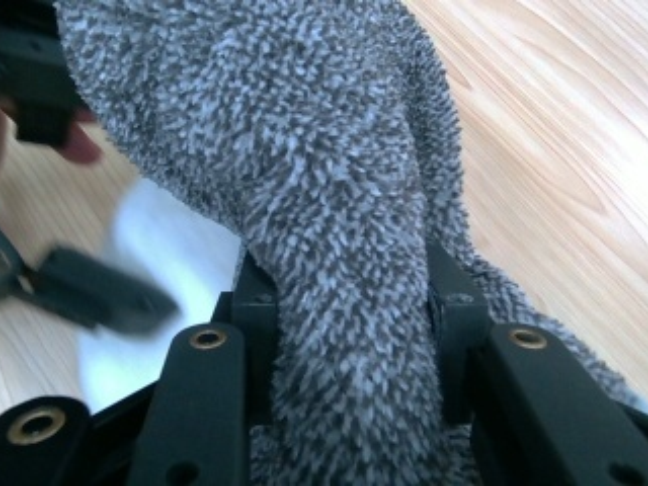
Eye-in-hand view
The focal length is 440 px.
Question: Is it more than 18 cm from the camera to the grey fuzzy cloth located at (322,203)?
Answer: No.

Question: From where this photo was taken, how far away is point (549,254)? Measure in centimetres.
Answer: It's 23 cm away.

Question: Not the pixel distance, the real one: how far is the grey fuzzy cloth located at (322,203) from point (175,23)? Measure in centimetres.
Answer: Around 5 cm, point to point.

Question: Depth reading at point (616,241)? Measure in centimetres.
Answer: I'd say 23 cm.

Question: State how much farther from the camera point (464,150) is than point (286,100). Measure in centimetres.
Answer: Point (464,150) is 16 cm farther back.

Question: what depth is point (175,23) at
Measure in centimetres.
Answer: 8 cm, roughly.

